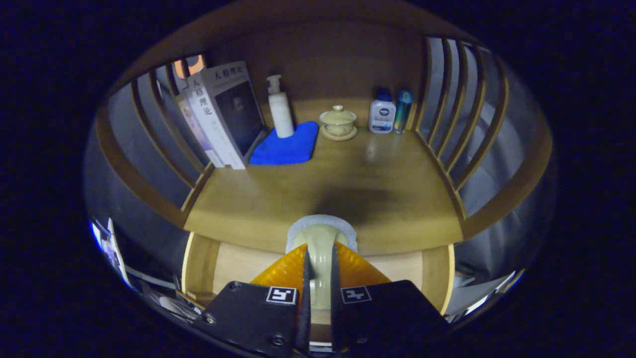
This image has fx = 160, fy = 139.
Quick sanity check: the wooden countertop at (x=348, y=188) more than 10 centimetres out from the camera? yes
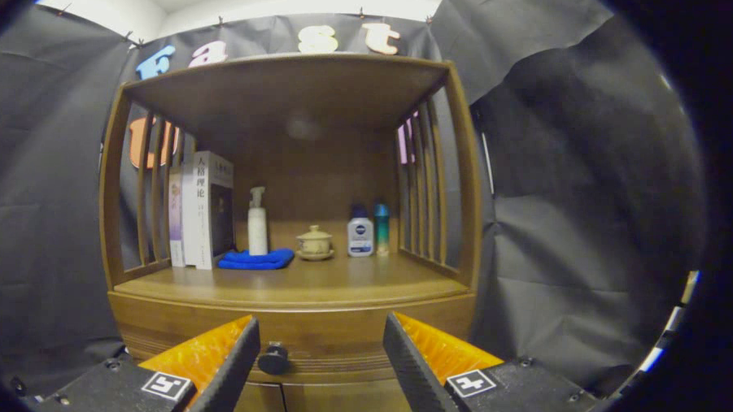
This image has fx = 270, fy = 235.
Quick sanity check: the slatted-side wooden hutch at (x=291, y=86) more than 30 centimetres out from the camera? yes
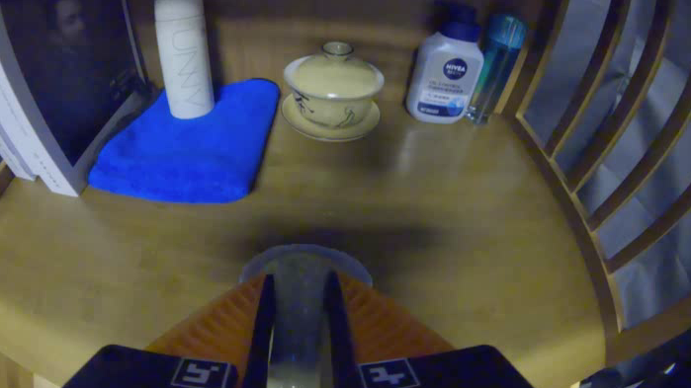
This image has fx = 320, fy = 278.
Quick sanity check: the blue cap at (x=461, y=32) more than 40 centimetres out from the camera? no
